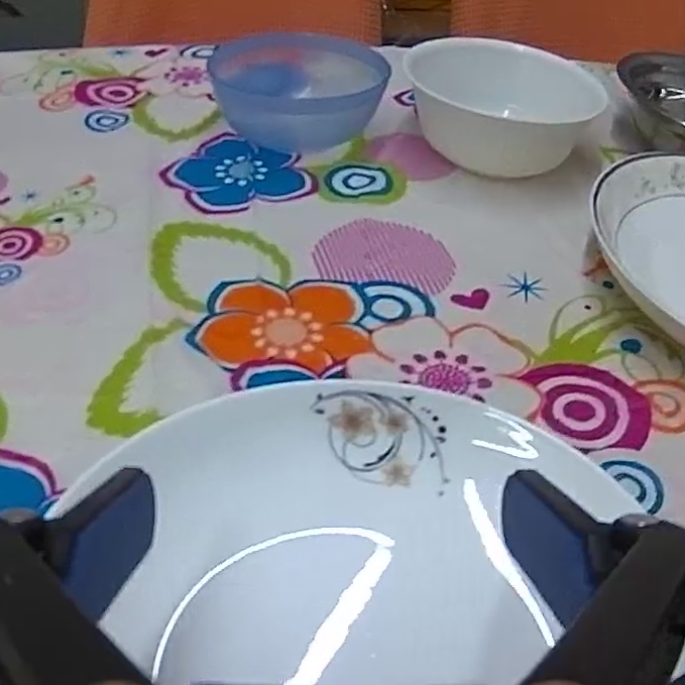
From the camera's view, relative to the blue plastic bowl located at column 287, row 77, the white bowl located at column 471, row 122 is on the right.
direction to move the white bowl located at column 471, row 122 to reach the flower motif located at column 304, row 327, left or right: left
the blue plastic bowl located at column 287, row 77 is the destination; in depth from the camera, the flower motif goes farther
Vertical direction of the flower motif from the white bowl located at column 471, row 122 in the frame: down
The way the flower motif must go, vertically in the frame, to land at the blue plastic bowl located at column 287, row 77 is up.
